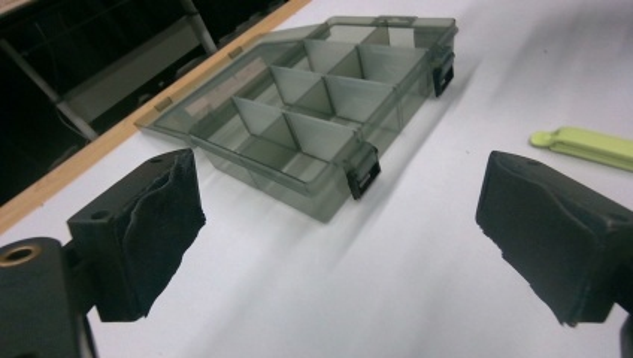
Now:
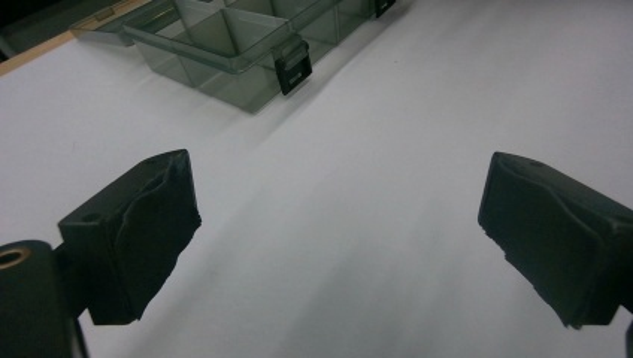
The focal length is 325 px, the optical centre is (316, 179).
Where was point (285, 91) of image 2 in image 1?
[356, 196]
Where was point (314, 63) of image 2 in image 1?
[381, 157]
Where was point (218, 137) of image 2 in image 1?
[294, 253]
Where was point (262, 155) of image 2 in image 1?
[343, 278]
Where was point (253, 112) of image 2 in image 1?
[325, 221]
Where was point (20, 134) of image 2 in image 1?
hidden
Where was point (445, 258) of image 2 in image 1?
out of view
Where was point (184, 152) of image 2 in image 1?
on the gripper
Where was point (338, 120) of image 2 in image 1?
[418, 230]
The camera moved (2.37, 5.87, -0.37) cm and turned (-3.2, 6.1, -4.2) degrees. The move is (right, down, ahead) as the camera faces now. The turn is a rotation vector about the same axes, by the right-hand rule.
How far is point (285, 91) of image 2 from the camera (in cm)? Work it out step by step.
Match in image 1: (356, 196)
Lens distortion: small
Without the rotation = (356, 196) rotated by (3.2, -6.1, 4.2) degrees = (321, 179)
Disparity in y = 179 - 91 = 88 px
Pixels from centre = 179 - 179 = 0 px
Depth = (focal length × move down - pixels from centre × move ahead) / disparity = (325 × 5.87 - 0 × (-0.37)) / 88 = (1907.75 - 0) / 88 = 1907.75 / 88 = 21.7 cm
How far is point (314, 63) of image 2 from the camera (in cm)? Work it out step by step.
Match in image 1: (381, 157)
Lens distortion: small
Without the rotation = (381, 157) rotated by (3.2, -6.1, 4.2) degrees = (348, 143)
Disparity in y = 143 - 63 = 80 px
Pixels from centre = 143 - 179 = -36 px
Depth = (focal length × move down - pixels from centre × move ahead) / disparity = (325 × 5.87 - (-36) × (-0.37)) / 80 = (1907.75 - 13.32) / 80 = 1894.43 / 80 = 23.7 cm
